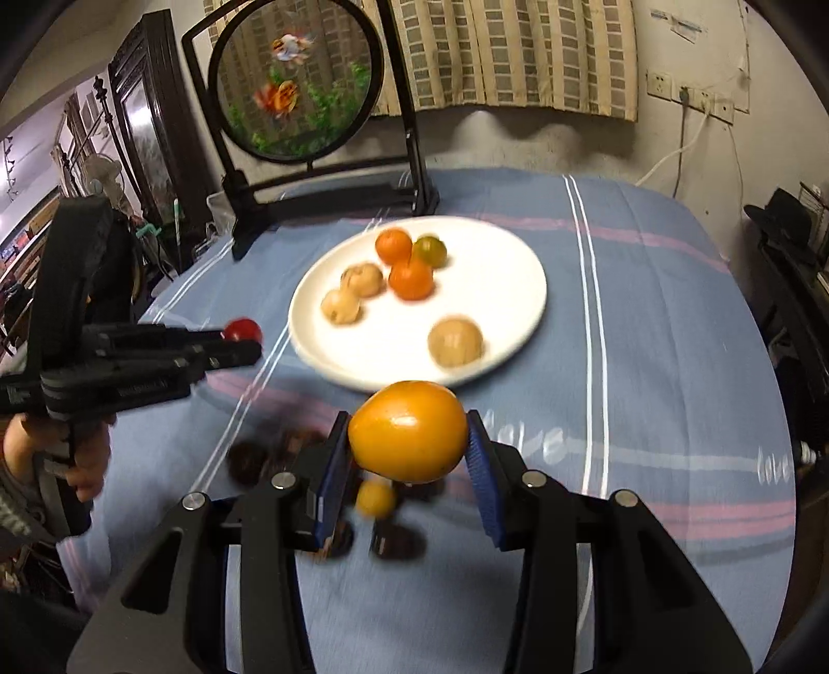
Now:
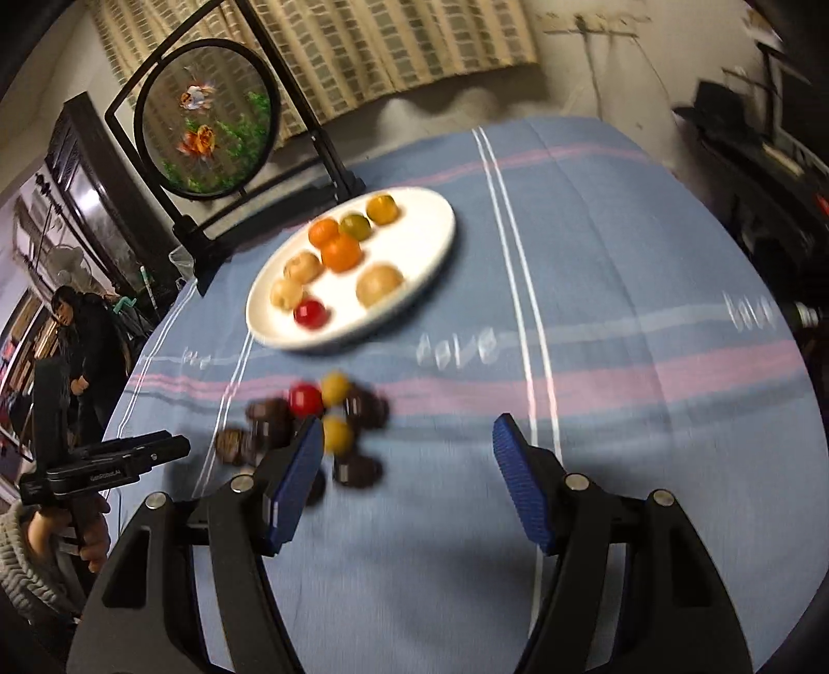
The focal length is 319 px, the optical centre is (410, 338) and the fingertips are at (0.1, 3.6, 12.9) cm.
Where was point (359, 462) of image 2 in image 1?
[396, 533]
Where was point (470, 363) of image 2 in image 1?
[531, 457]
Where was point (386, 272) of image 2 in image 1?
[469, 332]
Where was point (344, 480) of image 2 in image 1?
[379, 552]
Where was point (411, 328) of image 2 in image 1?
[477, 399]
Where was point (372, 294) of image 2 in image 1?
[448, 352]
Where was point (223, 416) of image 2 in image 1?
[238, 420]
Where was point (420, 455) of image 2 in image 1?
[463, 542]
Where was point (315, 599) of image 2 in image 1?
[322, 650]
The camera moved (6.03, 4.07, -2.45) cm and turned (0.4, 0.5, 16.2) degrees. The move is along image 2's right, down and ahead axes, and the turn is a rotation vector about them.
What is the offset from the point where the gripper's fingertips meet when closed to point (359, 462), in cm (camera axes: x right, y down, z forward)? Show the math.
In image 1: (396, 533)
Lens distortion: too large to triangulate
Depth ≈ 18.8 cm
Right of the camera ≈ -3.2 cm
Down from the camera ≈ 7.8 cm
Offset = (right, down, depth) − fingertips = (-3.2, 7.8, 18.8) − (0.1, 3.6, 12.9) = (-3.3, 4.2, 5.9) cm
Would closing now pinch that exact spot? no
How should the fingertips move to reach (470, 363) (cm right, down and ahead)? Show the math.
In image 1: (531, 457)
Lens distortion: too large to triangulate
Depth ≈ 22.4 cm
Right of the camera = (x − centre x) × depth / focal length = (470 − 410) × 22.4 / 319 = 4.2 cm
Down from the camera = (y − centre y) × depth / focal length = (363 − 338) × 22.4 / 319 = 1.8 cm
Offset = (right, down, depth) − fingertips = (4.2, 1.8, 22.4) − (0.1, 3.6, 12.9) = (4.1, -1.8, 9.5) cm
Would closing now pinch that exact spot? no
